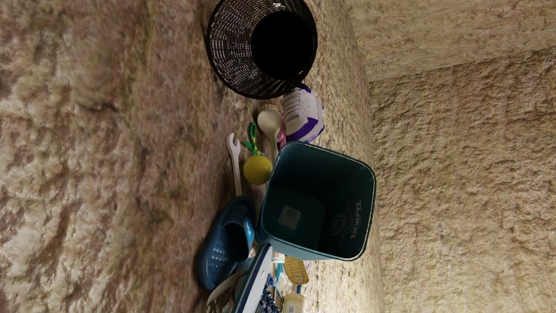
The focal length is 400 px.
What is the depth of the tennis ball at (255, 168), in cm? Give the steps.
Edge pixels: (257, 154), (257, 185)
Physical size parallel to the image plane: about 6.5 cm
Size in the image = 185 - 154 = 31 px
Depth = focal length * physical size / size in the image = 400 * 6.5 / 31 = 83.9 cm
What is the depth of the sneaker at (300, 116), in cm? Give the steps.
Edge pixels: (302, 83), (302, 141)
Physical size parallel to the image plane: about 14.5 cm
Size in the image = 141 - 83 = 58 px
Depth = focal length * physical size / size in the image = 400 * 14.5 / 58 = 100.0 cm
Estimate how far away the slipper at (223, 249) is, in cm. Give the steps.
Edge pixels: (249, 199), (207, 291)
Physical size parallel to the image plane: about 18.3 cm
Size in the image = sqrt((249 - 207)^2 + (291 - 199)^2) = 101 px
Depth = focal length * physical size / size in the image = 400 * 18.3 / 101 = 72.5 cm
